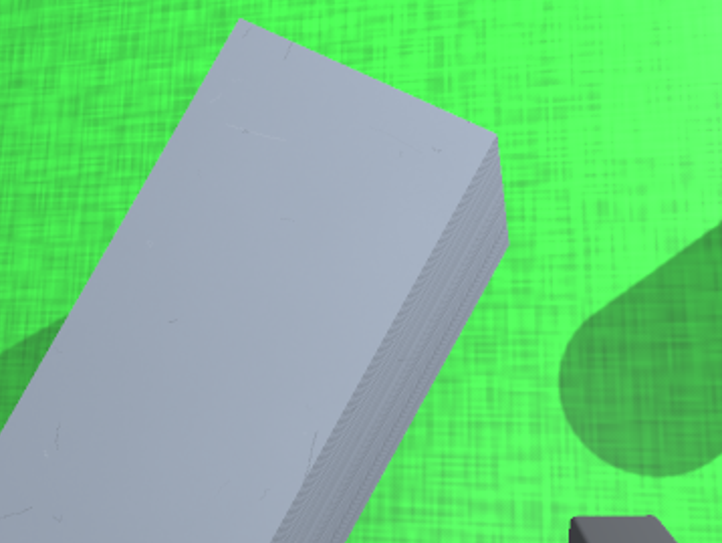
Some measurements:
<question>Tell which is farther away: the block at pixel <241, 362> or point <591, 249>. Use a full sentence.</question>
<answer>Of the two, the block at pixel <241, 362> and point <591, 249>, the farther is point <591, 249>.</answer>
<question>Find the depth of point <261, 7>. Use a full sentence.</question>
<answer>The camera sees point <261, 7> at a depth of 26.3 centimetres.</answer>
<question>What's the distance from my viewpoint to point <575, 277>? Use a full sentence.</question>
<answer>Point <575, 277> is at a depth of 22.9 centimetres.</answer>
<question>Depth to point <95, 204>, please. Use a full sentence.</question>
<answer>The estimated depth of point <95, 204> from the camera is 26.0 centimetres.</answer>
<question>Depth of point <180, 285> from the viewer? Use a full sentence.</question>
<answer>The range from the camera to point <180, 285> is 15.7 centimetres.</answer>
<question>For this image, determine the depth of point <128, 194>. Use a full sentence.</question>
<answer>From where the picture was taken, point <128, 194> is about 25.9 centimetres away.</answer>
<question>What's the camera depth reading for point <706, 124>? Use a full sentence.</question>
<answer>From the viewpoint of this photo, point <706, 124> is 23.0 centimetres away.</answer>
<question>Point <128, 194> to the block at pixel <241, 362>, how far? Use a full sentence.</question>
<answer>Point <128, 194> and the block at pixel <241, 362> sit about 12.4 centimetres from each other.</answer>
